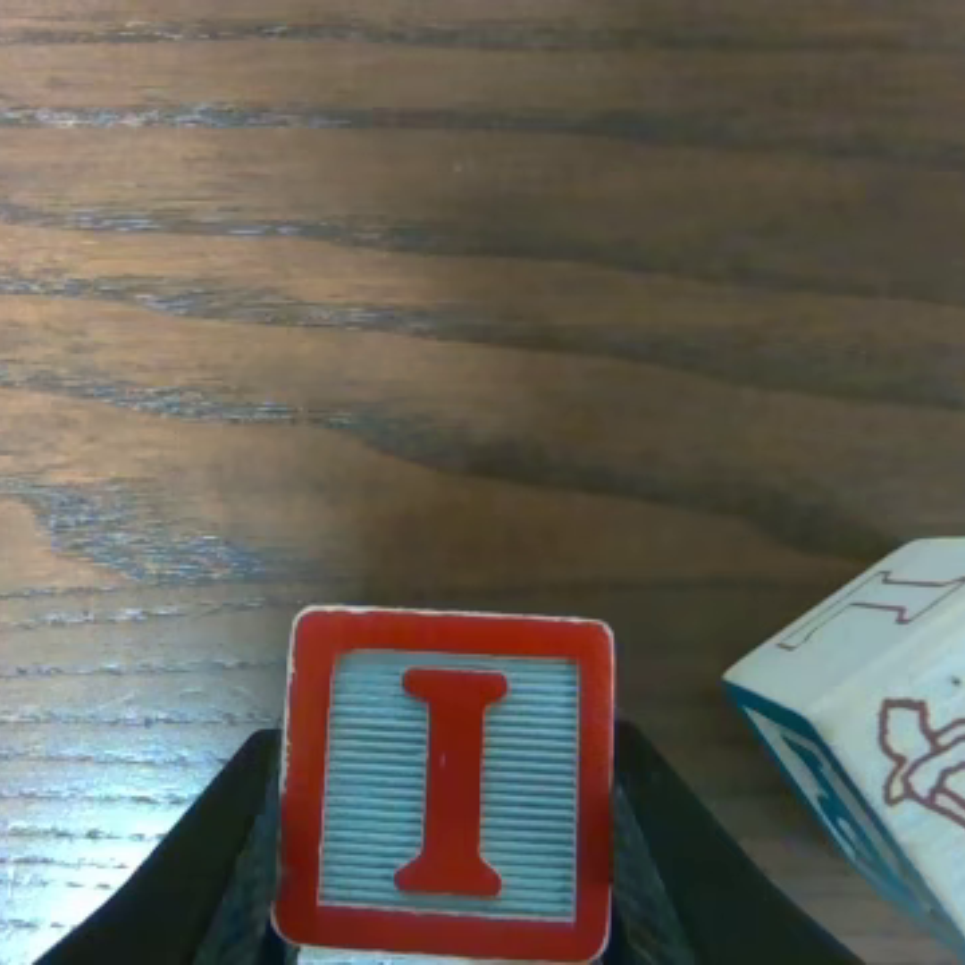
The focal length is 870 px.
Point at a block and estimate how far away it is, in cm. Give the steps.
Position in the image: (451, 706)
Edges: (283, 776), (610, 792)
Span in pixels = sqrt((610 - 283)^2 + (792 - 776)^2) = 327 px
Physical span: about 3.0 cm
Depth = focal length * physical span / span in pixels = 870 * 3.0 / 327 = 8.0 cm
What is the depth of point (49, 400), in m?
0.115
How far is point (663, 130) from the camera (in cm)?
11.6
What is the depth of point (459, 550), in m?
0.111
